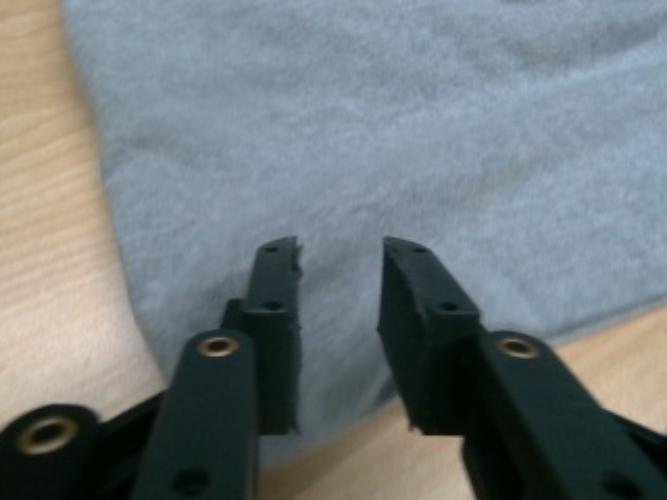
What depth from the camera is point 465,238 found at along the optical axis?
168mm

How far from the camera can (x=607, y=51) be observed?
9.33 inches

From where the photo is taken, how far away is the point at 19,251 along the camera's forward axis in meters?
0.135

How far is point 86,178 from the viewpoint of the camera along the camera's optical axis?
15.2 centimetres

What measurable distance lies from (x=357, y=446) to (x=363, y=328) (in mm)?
32

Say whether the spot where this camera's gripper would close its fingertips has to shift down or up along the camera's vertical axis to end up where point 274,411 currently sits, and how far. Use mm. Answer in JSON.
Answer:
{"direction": "down", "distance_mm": 21}

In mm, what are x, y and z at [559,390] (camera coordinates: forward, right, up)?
(64, 31, -19)

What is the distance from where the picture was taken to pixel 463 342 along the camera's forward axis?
0.256 feet

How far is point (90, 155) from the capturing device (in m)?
0.158

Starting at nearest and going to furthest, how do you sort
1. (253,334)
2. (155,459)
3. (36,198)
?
(155,459), (253,334), (36,198)

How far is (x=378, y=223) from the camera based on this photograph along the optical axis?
0.521 ft

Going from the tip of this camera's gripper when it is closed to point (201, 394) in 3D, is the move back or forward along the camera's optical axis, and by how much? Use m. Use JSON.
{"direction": "back", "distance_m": 0.054}

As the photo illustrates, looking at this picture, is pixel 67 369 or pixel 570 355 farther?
pixel 570 355

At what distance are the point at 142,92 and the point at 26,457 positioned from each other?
148 mm

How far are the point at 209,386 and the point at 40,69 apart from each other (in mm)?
178

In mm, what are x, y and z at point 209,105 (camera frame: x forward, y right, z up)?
(171, -48, 56)

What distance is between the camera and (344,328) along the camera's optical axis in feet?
0.416

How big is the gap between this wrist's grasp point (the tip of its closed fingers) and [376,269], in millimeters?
34

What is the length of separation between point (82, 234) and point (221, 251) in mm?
50

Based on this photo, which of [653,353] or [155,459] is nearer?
[155,459]

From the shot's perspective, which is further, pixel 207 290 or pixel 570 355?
pixel 570 355

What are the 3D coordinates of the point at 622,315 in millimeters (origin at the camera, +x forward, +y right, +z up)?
(162, 98, -22)

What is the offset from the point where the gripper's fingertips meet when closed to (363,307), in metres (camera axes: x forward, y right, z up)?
(0.020, 0.009, -0.009)

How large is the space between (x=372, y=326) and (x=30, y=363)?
96mm

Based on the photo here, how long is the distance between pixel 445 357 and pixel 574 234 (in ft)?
0.410

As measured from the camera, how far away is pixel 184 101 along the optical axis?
16.9 centimetres

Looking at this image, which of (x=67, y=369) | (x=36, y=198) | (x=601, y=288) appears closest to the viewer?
(x=67, y=369)
